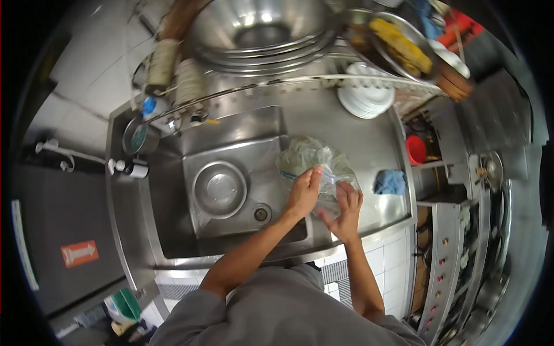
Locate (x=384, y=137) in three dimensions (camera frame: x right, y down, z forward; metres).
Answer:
(0.416, -0.193, 0.623)

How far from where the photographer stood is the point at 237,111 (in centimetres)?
63.5

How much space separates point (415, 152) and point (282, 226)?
1.465 m

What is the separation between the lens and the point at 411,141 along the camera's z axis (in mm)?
1220

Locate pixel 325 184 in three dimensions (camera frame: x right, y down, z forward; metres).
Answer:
(0.111, -0.002, 0.447)

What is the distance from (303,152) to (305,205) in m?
0.165

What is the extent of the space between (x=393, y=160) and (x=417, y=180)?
1.249 meters

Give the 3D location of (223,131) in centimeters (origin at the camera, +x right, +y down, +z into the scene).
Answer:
(-32.8, -29.4, 91.8)

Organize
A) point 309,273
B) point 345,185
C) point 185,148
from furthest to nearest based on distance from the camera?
point 185,148
point 309,273
point 345,185

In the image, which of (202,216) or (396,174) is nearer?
(396,174)

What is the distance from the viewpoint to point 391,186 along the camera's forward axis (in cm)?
60.3

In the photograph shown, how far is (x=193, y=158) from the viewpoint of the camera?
2.968ft

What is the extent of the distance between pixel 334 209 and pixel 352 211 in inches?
2.83

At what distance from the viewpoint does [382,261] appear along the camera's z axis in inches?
56.32

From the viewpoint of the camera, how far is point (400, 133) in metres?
0.606

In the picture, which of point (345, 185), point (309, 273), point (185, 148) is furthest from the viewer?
point (185, 148)

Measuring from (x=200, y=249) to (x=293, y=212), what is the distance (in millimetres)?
798

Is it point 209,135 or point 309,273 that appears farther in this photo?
point 209,135

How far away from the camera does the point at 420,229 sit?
4.091ft

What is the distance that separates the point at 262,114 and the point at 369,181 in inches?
20.43

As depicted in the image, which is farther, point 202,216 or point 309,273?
point 202,216

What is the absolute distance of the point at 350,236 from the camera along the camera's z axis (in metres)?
0.434

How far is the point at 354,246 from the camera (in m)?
0.426
